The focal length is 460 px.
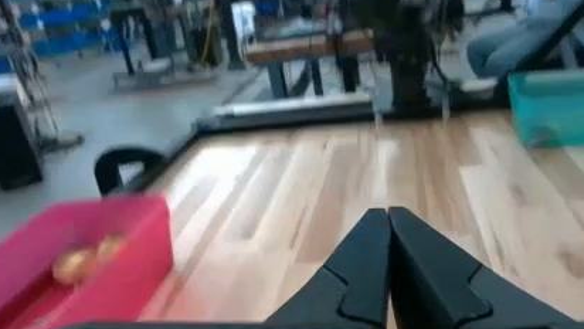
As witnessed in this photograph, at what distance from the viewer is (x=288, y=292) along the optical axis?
1.268 ft

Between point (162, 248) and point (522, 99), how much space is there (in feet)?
1.432

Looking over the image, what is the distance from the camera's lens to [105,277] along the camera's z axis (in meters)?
0.352

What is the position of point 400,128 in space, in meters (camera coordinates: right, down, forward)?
(0.168, -0.056, 0.694)

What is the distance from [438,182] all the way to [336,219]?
0.425 feet

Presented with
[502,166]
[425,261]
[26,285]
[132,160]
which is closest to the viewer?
[425,261]

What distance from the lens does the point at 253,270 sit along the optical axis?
1.402 feet

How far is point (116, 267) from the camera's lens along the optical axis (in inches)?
14.39

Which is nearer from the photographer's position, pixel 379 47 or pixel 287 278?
pixel 287 278

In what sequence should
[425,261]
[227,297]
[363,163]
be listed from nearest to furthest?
1. [425,261]
2. [227,297]
3. [363,163]

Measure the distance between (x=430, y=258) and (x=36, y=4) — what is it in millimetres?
5978

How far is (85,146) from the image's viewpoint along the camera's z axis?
3.941 m

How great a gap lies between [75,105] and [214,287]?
5419mm

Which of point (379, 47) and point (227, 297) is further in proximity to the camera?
point (379, 47)

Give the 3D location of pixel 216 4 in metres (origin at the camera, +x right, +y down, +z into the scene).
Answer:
(-0.811, -1.746, 5.098)

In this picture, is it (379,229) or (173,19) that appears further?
(173,19)

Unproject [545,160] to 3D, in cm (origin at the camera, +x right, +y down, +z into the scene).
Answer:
(29.9, -0.4, 50.9)

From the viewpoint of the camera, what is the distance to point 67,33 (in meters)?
5.268

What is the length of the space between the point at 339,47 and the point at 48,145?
3099 mm

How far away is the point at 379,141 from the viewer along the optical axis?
2.165ft

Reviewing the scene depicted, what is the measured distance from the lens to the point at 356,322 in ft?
0.186

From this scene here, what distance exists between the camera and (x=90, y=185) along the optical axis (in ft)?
10.298

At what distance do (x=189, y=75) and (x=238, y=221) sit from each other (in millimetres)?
5199
